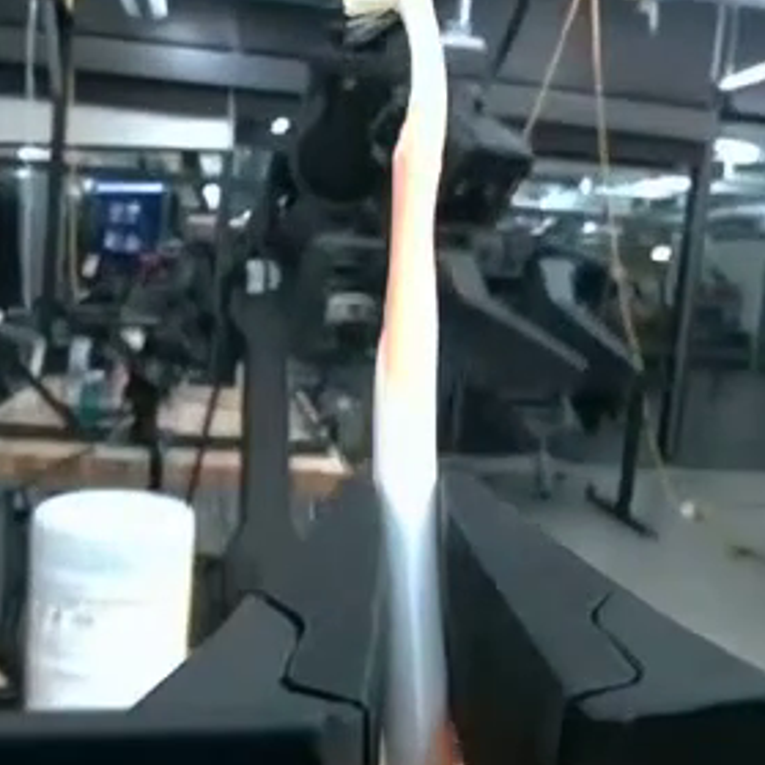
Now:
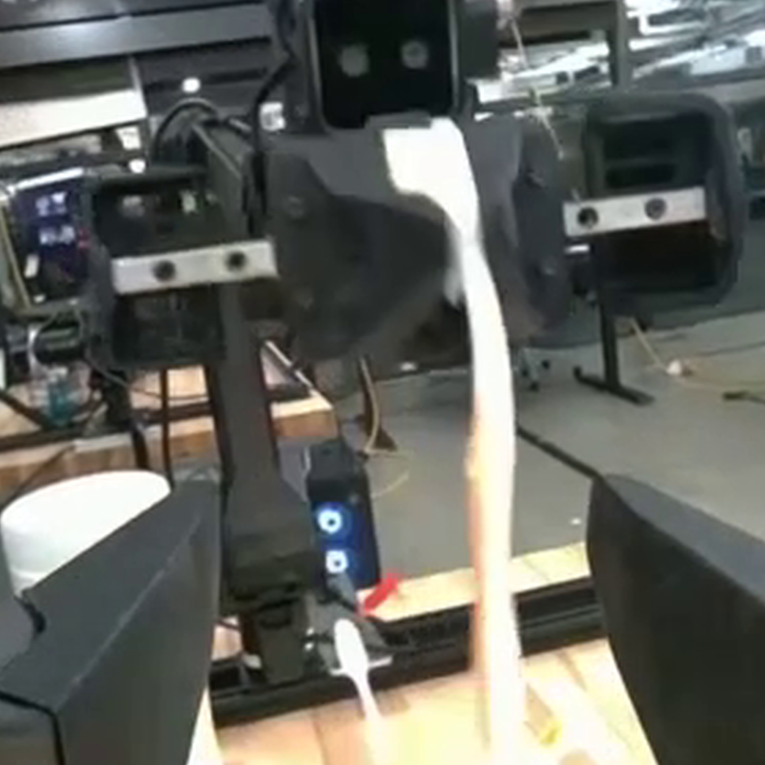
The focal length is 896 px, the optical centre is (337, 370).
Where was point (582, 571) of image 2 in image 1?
hidden
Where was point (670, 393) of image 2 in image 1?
[677, 533]
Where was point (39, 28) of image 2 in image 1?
[154, 45]
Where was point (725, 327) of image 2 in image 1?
[748, 482]
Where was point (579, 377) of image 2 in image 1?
[591, 496]
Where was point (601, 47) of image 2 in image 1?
[684, 182]
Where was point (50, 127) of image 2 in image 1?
[139, 138]
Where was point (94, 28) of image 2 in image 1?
[205, 56]
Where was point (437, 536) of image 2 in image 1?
hidden
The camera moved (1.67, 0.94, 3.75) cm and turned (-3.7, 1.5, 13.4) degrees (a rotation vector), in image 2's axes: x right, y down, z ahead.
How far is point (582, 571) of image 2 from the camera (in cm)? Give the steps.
Match in image 1: hidden, so can't triangulate
Estimated depth ~ 82.0 cm
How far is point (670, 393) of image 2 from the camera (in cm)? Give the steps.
Match in image 1: (677, 533)
Lens distortion: small
With the camera's turn undone = (677, 533) rotated by (3.7, -1.5, -13.4) degrees = (670, 394)
Shift in y = 394 - 393 = 1 px, too small to triangulate
Estimated depth ~ 473.3 cm
